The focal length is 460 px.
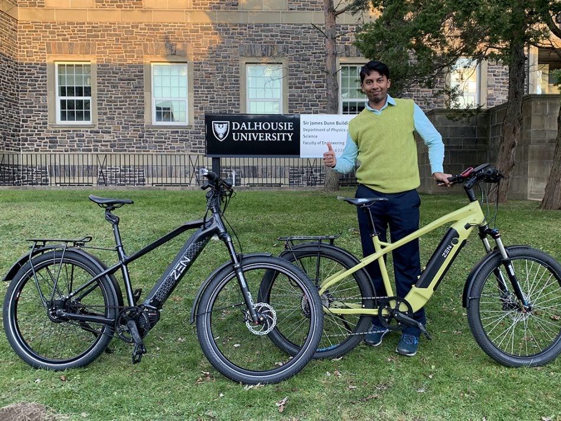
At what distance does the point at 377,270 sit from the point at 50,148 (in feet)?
58.7

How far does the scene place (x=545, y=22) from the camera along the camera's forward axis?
7.49 meters

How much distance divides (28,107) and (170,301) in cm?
1705

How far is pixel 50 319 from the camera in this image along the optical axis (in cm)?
300

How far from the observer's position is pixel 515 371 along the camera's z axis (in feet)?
9.38

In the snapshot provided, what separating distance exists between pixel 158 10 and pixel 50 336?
55.3 ft

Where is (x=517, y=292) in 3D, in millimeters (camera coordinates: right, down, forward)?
(1548, 534, 2953)

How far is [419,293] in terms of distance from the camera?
300cm

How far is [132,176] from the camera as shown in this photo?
58.6ft

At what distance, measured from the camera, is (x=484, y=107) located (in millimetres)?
17732

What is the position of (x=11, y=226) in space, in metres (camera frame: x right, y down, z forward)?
(-3.69, 0.21, 6.40)

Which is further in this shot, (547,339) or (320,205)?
(320,205)

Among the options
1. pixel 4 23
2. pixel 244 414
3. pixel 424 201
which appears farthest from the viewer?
pixel 4 23

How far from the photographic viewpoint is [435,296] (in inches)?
166

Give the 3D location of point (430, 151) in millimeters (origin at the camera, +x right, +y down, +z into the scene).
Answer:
(1031, -403, 3120)

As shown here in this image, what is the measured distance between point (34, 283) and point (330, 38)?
1239cm

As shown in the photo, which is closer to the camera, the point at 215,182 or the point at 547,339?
the point at 215,182

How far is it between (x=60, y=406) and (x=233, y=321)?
144cm

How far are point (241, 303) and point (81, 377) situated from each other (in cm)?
109

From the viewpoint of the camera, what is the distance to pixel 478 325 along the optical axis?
2877 mm

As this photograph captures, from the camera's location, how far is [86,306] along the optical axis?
9.76 ft

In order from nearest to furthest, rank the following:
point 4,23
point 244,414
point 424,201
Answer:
point 244,414 → point 424,201 → point 4,23

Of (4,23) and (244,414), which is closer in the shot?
(244,414)
